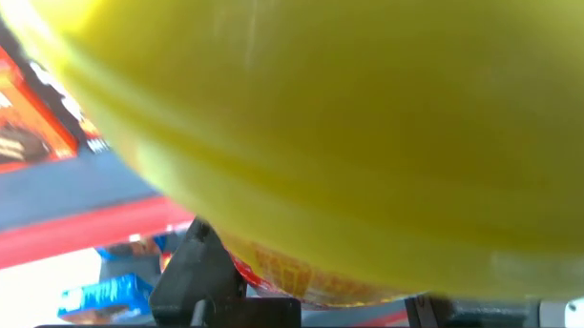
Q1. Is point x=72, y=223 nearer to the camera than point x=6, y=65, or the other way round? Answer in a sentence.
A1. The nearer one is point x=6, y=65.

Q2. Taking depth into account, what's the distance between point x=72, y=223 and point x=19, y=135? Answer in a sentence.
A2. They're about 10.4 cm apart.

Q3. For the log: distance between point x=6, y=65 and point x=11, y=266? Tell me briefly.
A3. Roughly 19.5 cm.

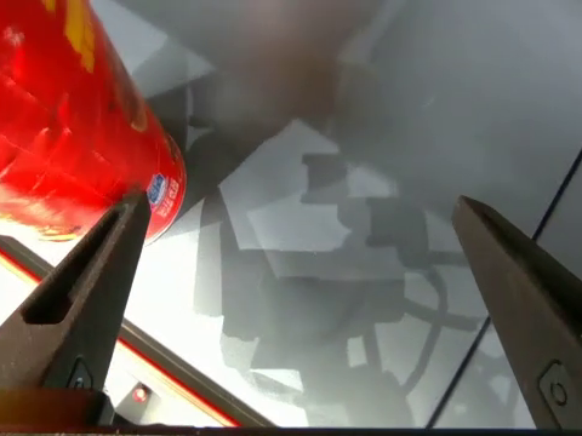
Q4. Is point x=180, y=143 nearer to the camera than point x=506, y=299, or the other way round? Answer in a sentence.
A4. The nearer one is point x=506, y=299.

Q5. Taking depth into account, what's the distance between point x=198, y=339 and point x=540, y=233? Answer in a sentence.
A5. They're about 19.3 cm apart.

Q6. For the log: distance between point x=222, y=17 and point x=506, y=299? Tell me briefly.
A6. Roughly 21.2 cm.

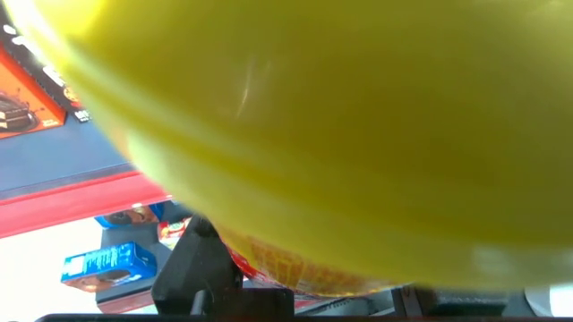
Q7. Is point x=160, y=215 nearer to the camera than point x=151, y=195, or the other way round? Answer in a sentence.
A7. The nearer one is point x=151, y=195.

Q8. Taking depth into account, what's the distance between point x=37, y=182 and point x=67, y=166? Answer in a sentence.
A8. They're about 2.9 cm apart.

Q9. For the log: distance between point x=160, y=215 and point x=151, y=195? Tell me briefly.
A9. Roughly 35.8 cm.

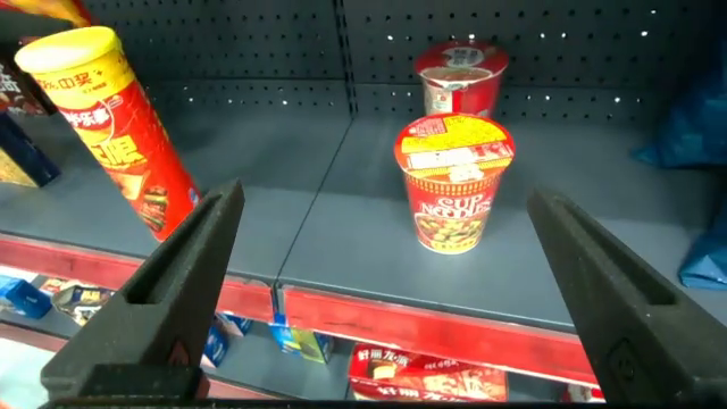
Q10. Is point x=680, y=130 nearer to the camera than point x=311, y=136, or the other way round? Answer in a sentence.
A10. The nearer one is point x=680, y=130.

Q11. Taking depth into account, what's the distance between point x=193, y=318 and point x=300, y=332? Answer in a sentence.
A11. They're about 60.3 cm apart.

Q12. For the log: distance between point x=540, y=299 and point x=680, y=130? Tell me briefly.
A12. Roughly 24.4 cm.

